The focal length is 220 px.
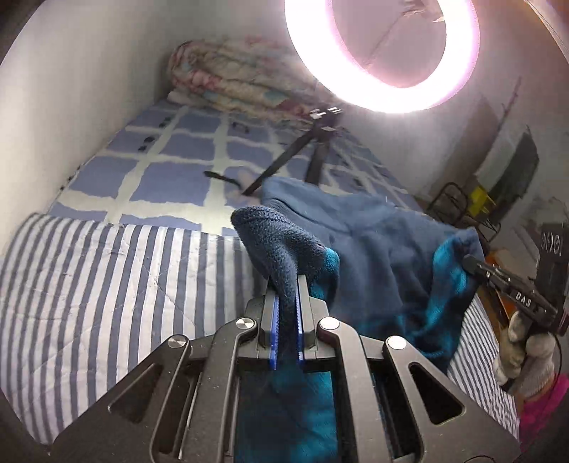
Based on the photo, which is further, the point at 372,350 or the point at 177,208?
the point at 177,208

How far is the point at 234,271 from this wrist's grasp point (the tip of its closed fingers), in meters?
0.138

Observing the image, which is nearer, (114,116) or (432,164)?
(114,116)

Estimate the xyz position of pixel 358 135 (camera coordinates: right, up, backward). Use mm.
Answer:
(550, 674, -1452)

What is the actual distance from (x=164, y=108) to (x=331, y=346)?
2.646 feet

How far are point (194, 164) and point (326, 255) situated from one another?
14.35 inches

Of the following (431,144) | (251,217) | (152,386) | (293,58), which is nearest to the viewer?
(152,386)

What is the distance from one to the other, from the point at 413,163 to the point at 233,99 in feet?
5.569

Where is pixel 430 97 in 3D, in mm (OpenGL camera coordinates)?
(195, 173, -203)

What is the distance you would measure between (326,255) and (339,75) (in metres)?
0.202

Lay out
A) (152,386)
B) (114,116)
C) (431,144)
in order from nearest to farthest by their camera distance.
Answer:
(152,386) < (114,116) < (431,144)

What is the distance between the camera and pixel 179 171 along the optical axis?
36.4cm

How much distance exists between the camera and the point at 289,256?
0.115m

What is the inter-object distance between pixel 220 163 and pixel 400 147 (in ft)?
5.493

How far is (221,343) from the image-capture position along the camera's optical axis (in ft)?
0.210

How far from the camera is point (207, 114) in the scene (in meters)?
0.630

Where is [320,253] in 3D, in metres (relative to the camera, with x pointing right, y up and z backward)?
(0.021, -0.015, -0.126)

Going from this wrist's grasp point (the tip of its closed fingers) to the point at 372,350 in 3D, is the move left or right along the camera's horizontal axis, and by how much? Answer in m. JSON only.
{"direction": "right", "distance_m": 0.031}

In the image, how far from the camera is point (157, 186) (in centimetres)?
31.6

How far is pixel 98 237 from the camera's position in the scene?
202 millimetres

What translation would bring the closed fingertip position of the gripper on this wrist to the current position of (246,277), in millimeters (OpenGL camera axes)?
(-45, -26, -122)

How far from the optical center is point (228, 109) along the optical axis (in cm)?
68.8

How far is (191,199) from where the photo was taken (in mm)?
321

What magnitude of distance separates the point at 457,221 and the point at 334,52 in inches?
77.36

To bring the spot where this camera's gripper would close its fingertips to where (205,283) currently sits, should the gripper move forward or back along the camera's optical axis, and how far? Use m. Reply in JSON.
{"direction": "forward", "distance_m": 0.097}

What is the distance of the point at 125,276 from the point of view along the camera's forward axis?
18.9 centimetres

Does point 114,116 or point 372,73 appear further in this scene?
point 114,116
